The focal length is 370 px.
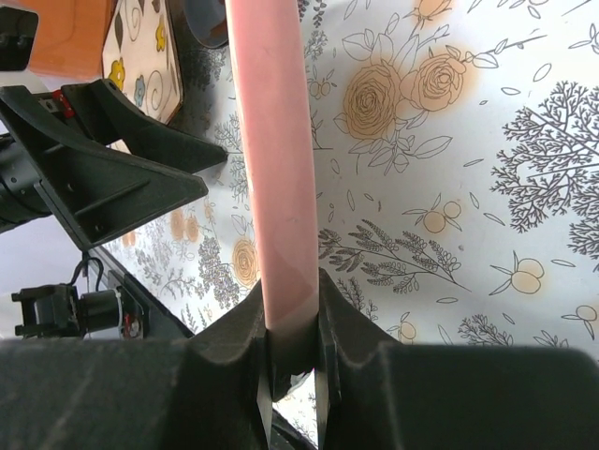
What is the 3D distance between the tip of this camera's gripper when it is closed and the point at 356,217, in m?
0.08

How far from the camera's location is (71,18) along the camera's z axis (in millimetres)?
503

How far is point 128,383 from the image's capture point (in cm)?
3.2

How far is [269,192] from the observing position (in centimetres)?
8.0

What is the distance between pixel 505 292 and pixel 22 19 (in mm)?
323

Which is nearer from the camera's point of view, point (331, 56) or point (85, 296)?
point (331, 56)

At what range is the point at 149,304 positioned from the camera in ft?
1.71

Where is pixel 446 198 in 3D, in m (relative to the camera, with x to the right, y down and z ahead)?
(0.070, -0.015, 0.175)

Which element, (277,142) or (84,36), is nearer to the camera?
(277,142)

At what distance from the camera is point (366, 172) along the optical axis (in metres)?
0.21

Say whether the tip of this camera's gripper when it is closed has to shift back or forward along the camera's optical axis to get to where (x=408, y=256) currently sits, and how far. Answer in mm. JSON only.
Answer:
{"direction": "forward", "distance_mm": 43}

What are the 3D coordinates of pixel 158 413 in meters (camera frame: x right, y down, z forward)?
(-0.012, 0.016, 0.032)

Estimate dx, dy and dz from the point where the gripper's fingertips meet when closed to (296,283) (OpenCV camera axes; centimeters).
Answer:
(0.1, -0.6, -6.0)

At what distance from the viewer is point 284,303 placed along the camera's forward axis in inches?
3.57

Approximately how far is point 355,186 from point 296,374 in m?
0.14

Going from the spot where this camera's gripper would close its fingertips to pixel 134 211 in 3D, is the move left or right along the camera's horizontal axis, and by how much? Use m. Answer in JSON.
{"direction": "left", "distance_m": 0.105}

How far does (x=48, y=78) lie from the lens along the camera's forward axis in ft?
1.86

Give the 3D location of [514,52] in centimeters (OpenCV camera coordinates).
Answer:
(8.8, -7.2, 14.9)

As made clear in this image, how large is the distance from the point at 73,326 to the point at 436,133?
0.55 meters

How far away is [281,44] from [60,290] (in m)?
0.59

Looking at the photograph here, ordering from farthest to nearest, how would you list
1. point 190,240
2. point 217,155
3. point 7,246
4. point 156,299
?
point 7,246, point 156,299, point 190,240, point 217,155

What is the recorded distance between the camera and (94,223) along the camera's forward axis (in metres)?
0.23

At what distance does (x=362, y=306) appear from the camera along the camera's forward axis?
21.8 centimetres

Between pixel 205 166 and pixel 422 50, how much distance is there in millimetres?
211

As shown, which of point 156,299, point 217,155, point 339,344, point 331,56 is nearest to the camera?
point 339,344

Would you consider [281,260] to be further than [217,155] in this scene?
No

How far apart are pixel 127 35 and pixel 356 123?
0.36 metres
